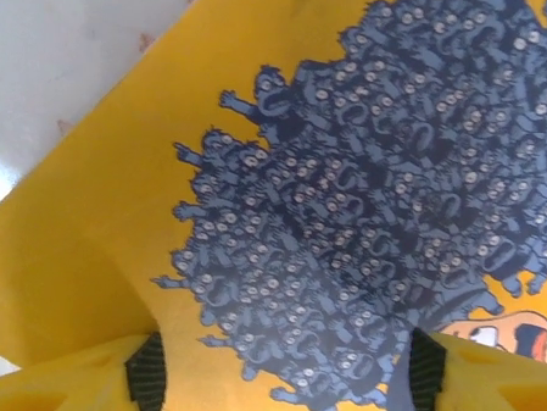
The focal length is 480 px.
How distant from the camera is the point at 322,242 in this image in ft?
0.320

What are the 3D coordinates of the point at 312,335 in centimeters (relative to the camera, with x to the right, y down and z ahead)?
(0.8, 2.8, 10.5)

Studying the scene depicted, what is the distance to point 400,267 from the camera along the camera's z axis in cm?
10.2

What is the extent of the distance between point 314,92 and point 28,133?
0.052 metres

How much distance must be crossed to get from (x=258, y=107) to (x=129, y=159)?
0.026 metres

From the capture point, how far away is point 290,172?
92mm

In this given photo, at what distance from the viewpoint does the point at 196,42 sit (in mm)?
84

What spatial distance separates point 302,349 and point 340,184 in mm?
38

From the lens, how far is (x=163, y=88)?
0.085 metres

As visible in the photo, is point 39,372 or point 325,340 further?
point 325,340

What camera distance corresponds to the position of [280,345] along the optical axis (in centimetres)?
10.5

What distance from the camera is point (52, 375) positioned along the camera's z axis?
0.076 metres

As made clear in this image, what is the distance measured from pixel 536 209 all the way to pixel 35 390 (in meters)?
0.100

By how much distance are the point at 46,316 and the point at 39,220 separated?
2.0 centimetres

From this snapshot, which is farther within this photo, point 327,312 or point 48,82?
point 327,312

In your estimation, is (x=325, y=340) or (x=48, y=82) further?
(x=325, y=340)

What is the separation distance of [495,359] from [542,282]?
0.040 m

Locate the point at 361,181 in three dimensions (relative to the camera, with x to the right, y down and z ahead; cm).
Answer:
(1.7, -0.5, 9.4)

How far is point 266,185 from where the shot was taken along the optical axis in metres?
0.093

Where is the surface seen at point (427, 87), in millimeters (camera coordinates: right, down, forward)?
(29, -22, 90)

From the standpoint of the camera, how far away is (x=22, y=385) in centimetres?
7.3
